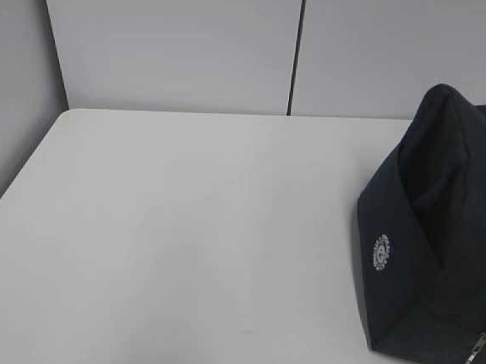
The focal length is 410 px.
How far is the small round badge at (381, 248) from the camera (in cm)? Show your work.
Actual size ≈ 3.7 cm
Endpoints: (381, 235), (381, 270)
Size in the image = 270 - 235 = 35 px
Distance from the camera = focal length × actual size / size in the image = 410 × 3.7 / 35 = 43.3 cm
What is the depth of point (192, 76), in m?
0.666
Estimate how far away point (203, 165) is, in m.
0.575
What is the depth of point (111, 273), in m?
0.442
